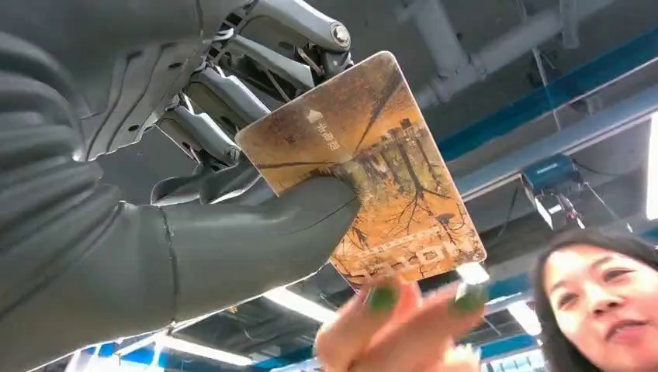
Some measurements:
Q: In this picture, how far from the camera is the spot at pixel (514, 28)? Answer in a sentence.
A: In camera coordinates, the spot at pixel (514, 28) has a depth of 1.77 m.
Q: Quick one: depth of the spot at pixel (605, 69)? Answer in a sentence.
A: The estimated depth of the spot at pixel (605, 69) from the camera is 1.95 m.
Q: Compared with the spot at pixel (492, 219), is the spot at pixel (235, 336) closer to the camera? Write 1 for yes and 0 for no.
A: 0
Q: For the spot at pixel (414, 66) and the spot at pixel (521, 298), whose distance to the camera is larger? Answer in a sentence.
A: When the spot at pixel (414, 66) and the spot at pixel (521, 298) are compared by camera distance, the farther is the spot at pixel (521, 298).
Q: Could you check if the spot at pixel (434, 100) is closer to the camera than 4.5 m? Write 1 for yes and 0 for no.
A: 1
